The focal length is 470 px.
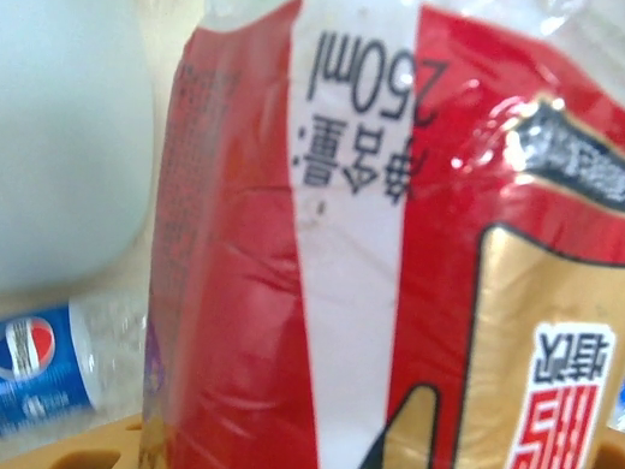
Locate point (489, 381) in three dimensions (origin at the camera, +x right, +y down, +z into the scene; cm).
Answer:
(1.9, 1.5, 4.8)

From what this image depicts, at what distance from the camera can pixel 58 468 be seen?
6.5cm

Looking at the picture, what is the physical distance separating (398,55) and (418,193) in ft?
0.046

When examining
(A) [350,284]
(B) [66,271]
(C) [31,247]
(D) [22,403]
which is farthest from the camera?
(B) [66,271]

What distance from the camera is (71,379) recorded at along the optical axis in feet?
0.698

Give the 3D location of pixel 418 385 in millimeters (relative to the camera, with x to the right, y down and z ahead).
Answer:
(11, 16, 48)

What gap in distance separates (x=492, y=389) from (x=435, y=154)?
2.5 centimetres

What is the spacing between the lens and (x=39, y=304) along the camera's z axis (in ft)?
0.915

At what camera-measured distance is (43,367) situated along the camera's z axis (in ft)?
0.689

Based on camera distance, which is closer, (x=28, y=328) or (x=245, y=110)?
(x=245, y=110)

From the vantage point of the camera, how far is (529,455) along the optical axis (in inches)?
1.93

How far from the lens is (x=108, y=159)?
230 mm

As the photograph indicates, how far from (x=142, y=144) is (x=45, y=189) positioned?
0.075m

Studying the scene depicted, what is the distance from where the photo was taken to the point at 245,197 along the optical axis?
5.2 cm

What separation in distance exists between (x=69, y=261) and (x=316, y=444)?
244mm

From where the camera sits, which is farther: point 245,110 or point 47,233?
point 47,233

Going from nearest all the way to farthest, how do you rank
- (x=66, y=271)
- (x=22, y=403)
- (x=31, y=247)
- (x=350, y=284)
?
(x=350, y=284) < (x=22, y=403) < (x=31, y=247) < (x=66, y=271)

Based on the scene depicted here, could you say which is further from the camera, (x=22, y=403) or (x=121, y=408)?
(x=121, y=408)

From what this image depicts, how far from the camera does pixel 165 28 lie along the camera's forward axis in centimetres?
38.6

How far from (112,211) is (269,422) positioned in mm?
230

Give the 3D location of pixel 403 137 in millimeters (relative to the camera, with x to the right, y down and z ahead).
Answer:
(9, -10, 48)

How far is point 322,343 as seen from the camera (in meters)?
0.049

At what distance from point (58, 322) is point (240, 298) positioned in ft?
0.676
